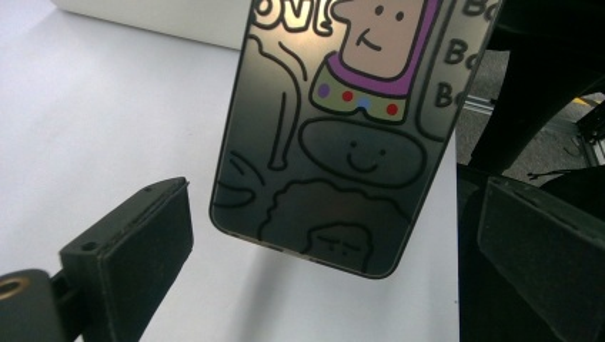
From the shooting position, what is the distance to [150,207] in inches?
2.88

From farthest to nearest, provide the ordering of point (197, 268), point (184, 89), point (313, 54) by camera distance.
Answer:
1. point (184, 89)
2. point (197, 268)
3. point (313, 54)

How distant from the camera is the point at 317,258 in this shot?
0.123m

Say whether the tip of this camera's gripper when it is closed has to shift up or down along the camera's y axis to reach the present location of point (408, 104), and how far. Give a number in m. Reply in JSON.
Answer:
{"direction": "up", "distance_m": 0.030}

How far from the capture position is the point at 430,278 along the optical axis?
182 millimetres

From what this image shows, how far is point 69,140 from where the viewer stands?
0.697 feet

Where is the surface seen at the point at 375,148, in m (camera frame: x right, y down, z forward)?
(0.026, -0.008, 0.109)

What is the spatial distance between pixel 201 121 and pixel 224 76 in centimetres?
5.2

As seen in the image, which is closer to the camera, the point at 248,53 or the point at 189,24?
the point at 248,53

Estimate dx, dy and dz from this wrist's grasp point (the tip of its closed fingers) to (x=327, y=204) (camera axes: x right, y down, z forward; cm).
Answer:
(0.0, 0.5, 0.4)

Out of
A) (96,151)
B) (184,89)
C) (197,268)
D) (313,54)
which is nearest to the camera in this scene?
(313,54)

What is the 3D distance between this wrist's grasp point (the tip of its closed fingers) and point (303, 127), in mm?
25

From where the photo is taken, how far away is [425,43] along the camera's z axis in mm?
100

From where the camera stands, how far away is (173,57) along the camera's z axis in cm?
26.7

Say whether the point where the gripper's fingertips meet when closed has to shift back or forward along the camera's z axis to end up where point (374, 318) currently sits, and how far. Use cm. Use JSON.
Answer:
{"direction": "forward", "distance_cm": 5.4}

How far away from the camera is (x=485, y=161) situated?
47.9 centimetres

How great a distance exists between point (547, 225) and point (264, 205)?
8.7 centimetres

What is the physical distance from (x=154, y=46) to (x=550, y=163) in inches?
46.13

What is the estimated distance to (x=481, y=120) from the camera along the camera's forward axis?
3.538 ft

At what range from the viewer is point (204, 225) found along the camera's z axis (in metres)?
0.188

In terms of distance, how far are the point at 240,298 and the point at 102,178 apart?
0.119 m

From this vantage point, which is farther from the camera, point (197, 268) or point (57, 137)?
point (57, 137)

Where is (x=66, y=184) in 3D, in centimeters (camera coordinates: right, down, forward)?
(-15.0, 0.8, 19.4)

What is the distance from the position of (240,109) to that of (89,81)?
20.2 centimetres

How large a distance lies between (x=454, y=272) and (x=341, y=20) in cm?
15.9

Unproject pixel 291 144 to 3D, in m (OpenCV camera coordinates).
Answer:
(-0.004, -0.010, 0.113)

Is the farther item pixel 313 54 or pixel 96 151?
pixel 96 151
